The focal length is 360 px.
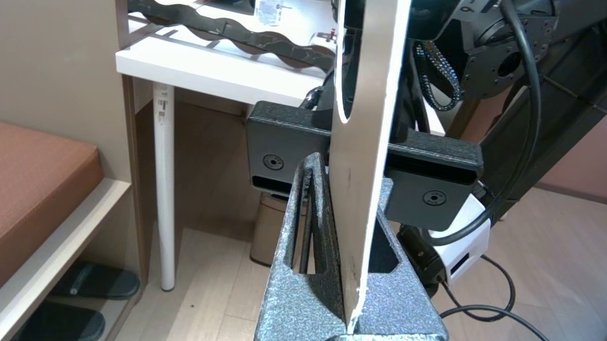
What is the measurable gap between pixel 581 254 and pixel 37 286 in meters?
2.10

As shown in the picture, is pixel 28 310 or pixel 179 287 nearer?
pixel 28 310

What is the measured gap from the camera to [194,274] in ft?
3.55

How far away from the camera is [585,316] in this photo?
137.6cm

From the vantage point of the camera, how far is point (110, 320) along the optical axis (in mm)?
850

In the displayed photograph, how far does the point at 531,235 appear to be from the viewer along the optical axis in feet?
5.61

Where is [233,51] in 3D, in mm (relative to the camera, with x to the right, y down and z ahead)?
(-140, -237, 716)

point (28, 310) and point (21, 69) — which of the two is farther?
point (21, 69)

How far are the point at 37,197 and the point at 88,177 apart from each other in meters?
0.13

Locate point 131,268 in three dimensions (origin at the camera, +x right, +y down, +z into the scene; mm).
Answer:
(-464, 265, 937)

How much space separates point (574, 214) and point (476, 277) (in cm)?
103.8

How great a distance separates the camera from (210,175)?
57.97 inches

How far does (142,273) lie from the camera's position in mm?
956

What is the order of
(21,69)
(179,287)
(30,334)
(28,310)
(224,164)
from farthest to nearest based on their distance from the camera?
(224,164)
(179,287)
(30,334)
(21,69)
(28,310)

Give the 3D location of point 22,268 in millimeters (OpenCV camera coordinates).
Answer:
(-452, 158, 550)

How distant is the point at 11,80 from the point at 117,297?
550 millimetres

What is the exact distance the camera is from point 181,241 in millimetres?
1172

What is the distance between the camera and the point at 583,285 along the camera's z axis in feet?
5.00

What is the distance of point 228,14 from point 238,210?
71.6 centimetres

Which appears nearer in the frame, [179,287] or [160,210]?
[160,210]

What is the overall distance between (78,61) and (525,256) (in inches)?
69.16

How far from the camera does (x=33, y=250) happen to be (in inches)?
22.57

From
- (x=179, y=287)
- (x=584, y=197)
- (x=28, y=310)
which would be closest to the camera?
(x=28, y=310)
